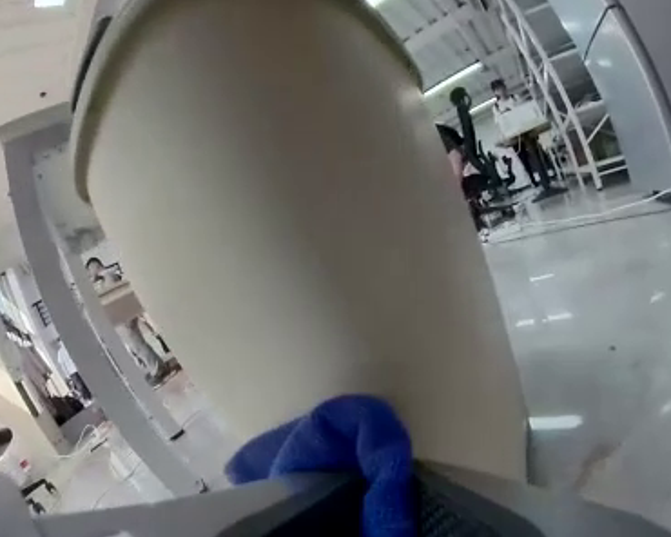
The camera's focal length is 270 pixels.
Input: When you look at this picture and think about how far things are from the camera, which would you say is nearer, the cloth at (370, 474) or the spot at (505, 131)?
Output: The cloth at (370, 474)
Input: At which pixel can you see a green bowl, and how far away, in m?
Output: I can't spot any green bowl.
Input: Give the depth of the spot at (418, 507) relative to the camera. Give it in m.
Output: About 0.069 m
